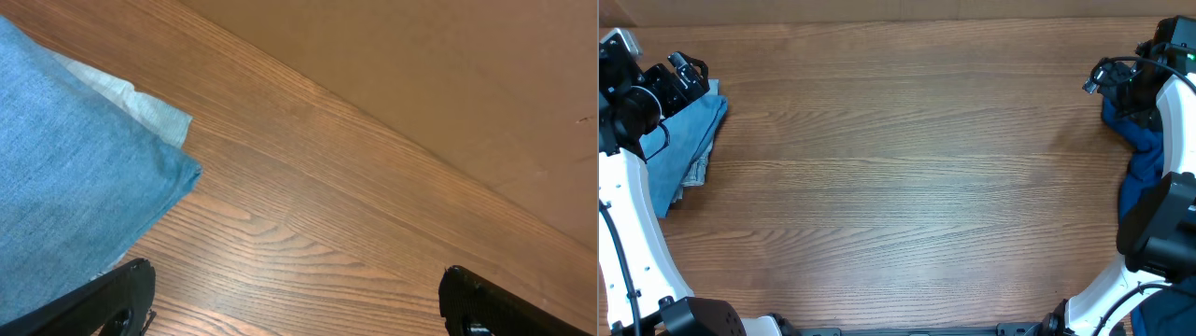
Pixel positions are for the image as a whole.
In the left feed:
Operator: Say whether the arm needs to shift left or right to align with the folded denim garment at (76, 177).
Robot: left
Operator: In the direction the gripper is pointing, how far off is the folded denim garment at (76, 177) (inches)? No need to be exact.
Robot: about 7 in
